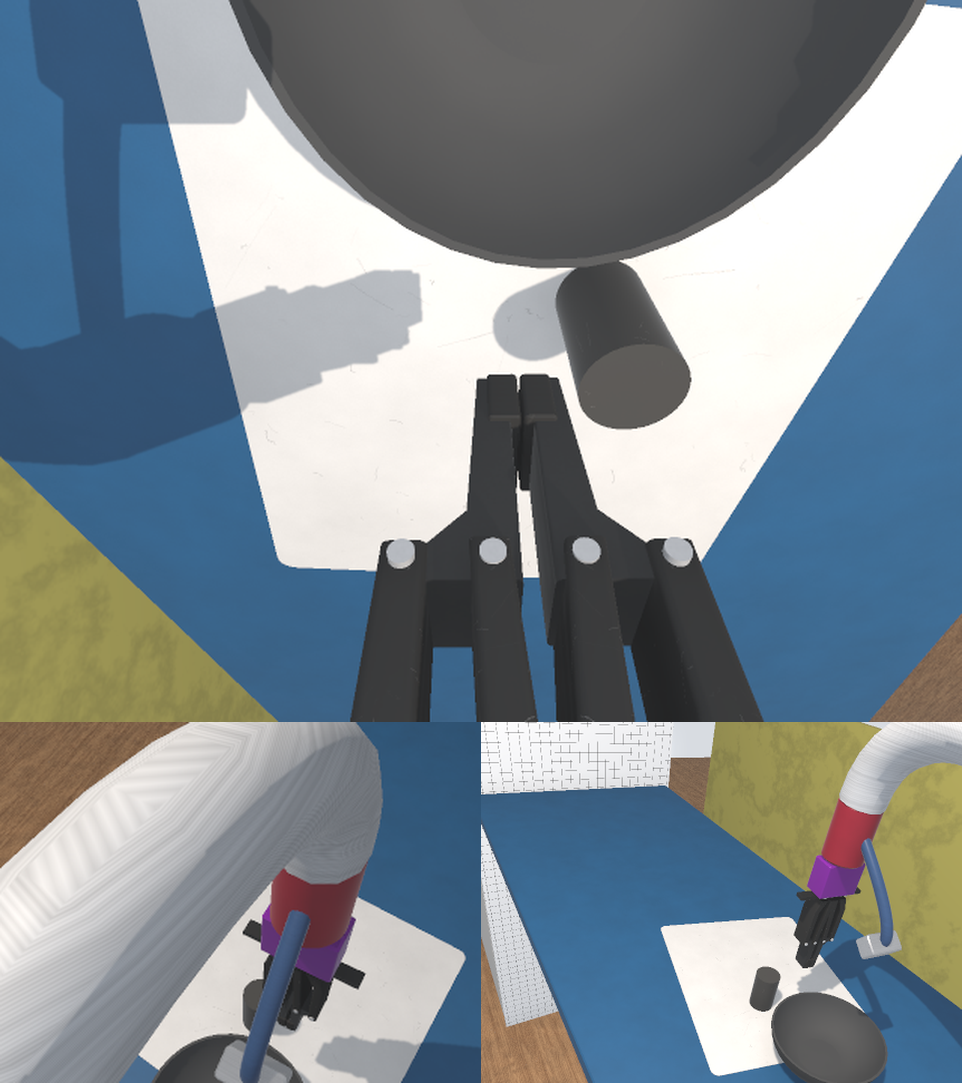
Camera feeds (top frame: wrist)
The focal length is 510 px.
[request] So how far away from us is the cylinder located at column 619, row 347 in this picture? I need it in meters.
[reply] ~0.162 m
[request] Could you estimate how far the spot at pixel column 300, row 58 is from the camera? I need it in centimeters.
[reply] ~13.1 cm
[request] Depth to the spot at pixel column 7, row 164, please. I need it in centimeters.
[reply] ~18.4 cm
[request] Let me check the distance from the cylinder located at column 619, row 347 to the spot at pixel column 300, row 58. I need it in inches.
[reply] ~4.8 in
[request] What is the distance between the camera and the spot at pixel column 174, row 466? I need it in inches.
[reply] ~11.1 in
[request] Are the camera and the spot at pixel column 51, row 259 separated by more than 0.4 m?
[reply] Nope
